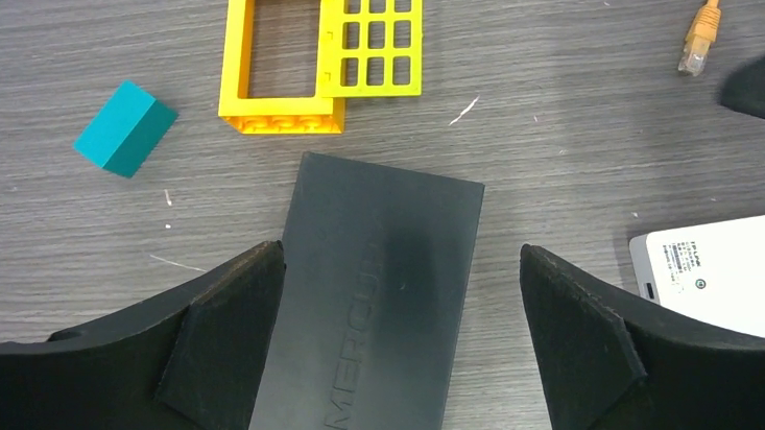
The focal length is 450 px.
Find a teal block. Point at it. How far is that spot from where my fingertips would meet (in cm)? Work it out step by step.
Where the fingertips would meet: pixel (400, 257), depth ≈ 14.9 cm
Teal block: pixel (123, 133), depth ≈ 25.4 cm
Ahead = object depth − fingertip depth = 25.4 − 14.9 = 10.5 cm
Right of the fingertips ≈ -15.9 cm
Down from the fingertips ≈ -5.8 cm
Distance = √(ahead² + right² + down²) = √(10.5² + (-15.9)² + (-5.8)²) = 19.9 cm
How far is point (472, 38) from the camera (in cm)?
27.9
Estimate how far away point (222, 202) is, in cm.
26.8
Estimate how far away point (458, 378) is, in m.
0.241
